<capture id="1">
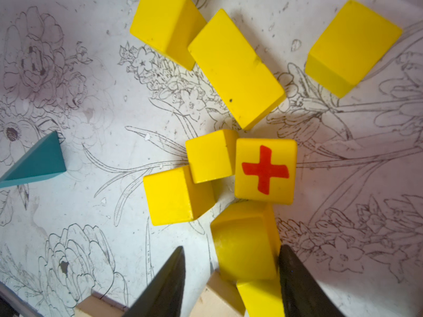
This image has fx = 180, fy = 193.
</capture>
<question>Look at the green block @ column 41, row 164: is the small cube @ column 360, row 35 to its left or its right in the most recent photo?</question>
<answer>Right.</answer>
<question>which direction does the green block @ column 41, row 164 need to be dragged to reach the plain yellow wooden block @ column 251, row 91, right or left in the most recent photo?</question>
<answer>Right.</answer>
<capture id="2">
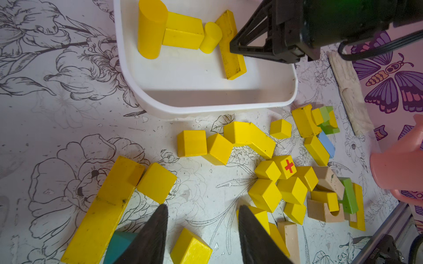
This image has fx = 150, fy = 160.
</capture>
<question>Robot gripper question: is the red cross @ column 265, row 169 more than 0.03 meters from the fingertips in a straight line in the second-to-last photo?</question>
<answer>Yes.</answer>
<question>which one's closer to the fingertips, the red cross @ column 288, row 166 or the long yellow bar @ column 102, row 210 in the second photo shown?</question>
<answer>The long yellow bar.</answer>
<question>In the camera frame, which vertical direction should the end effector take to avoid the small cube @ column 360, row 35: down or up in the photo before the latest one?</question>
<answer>Down.</answer>
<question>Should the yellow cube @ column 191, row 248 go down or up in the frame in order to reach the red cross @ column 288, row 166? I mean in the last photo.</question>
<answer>Up.</answer>
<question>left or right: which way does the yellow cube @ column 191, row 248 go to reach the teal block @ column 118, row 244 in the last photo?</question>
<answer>Left.</answer>
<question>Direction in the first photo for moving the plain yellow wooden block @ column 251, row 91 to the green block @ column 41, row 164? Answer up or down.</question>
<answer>Down.</answer>
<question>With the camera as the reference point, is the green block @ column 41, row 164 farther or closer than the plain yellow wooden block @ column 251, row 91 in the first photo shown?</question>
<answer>Farther.</answer>
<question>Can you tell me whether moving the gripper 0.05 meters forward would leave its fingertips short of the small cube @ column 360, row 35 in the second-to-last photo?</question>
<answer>No.</answer>
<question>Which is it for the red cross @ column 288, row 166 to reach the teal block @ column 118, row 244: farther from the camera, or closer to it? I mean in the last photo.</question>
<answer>Closer.</answer>
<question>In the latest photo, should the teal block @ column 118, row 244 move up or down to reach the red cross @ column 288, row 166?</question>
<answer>Up.</answer>
